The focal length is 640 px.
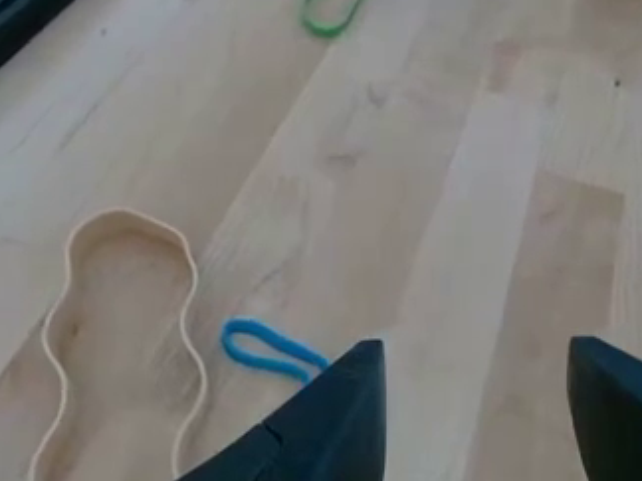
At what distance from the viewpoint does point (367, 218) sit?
32.1 cm

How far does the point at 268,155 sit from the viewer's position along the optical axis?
0.346 metres

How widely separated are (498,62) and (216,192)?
192 millimetres

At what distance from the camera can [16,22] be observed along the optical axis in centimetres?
39.0

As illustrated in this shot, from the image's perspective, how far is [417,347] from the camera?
280 millimetres

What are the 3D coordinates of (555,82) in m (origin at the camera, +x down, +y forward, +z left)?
(-0.098, 0.379, -0.145)

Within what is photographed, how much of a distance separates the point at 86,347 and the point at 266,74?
0.185 metres

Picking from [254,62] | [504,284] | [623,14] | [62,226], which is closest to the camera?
[504,284]

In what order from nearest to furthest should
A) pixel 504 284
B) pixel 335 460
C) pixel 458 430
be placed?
pixel 335 460 < pixel 458 430 < pixel 504 284

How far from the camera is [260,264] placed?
1.006 ft

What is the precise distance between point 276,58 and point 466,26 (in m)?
0.126

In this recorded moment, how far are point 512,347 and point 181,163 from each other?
7.49 inches

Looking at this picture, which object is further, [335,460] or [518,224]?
[518,224]

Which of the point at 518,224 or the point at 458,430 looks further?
the point at 518,224

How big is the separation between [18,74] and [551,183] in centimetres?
30.0

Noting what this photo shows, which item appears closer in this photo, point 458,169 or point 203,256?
point 203,256

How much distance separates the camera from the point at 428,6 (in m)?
0.423

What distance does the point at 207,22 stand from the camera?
0.410 meters

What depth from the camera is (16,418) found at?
10.50 inches

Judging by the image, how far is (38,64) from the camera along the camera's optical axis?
38.7 centimetres

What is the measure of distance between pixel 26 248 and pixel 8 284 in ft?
0.064

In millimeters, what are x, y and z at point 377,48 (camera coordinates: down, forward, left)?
(-119, 398, -36)

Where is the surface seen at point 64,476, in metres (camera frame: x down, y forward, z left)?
(0.088, 0.253, 0.094)
